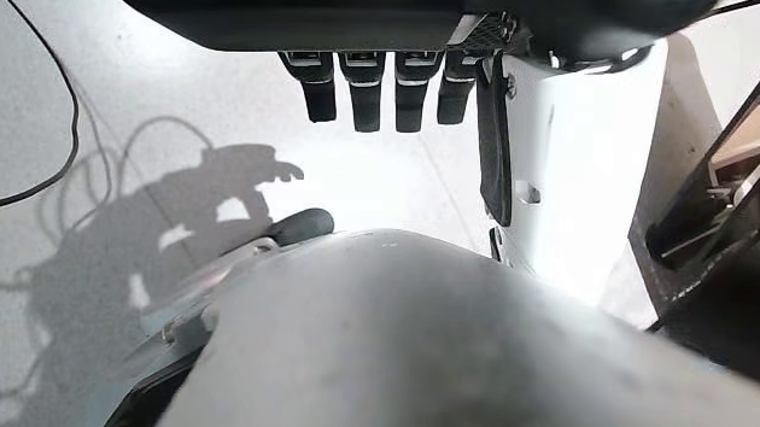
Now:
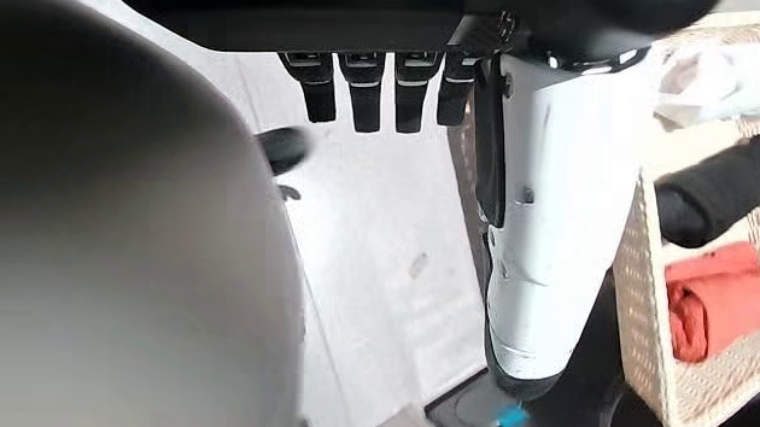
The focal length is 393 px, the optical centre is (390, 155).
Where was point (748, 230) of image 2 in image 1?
out of view
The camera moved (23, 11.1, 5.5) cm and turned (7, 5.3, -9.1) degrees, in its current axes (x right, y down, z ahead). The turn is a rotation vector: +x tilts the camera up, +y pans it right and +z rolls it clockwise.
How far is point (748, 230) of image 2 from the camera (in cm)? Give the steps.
In image 1: out of view, so can't triangulate
Estimated depth: about 58.0 cm
